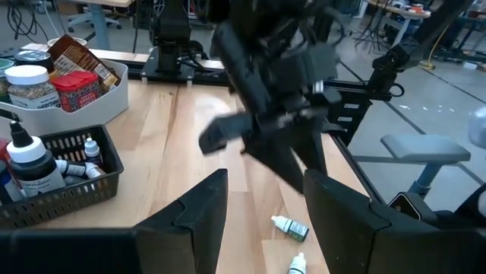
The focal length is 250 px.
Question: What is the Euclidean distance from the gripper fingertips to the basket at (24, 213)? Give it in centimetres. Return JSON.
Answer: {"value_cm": 28.8}

